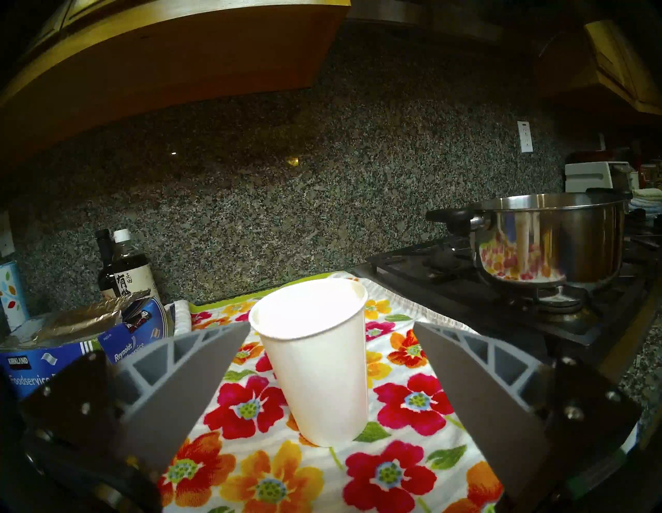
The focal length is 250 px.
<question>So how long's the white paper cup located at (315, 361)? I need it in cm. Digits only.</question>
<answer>12.3</answer>
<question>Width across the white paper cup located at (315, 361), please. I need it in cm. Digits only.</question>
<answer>6.5</answer>
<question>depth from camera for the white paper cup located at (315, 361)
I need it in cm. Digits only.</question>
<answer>14.4</answer>
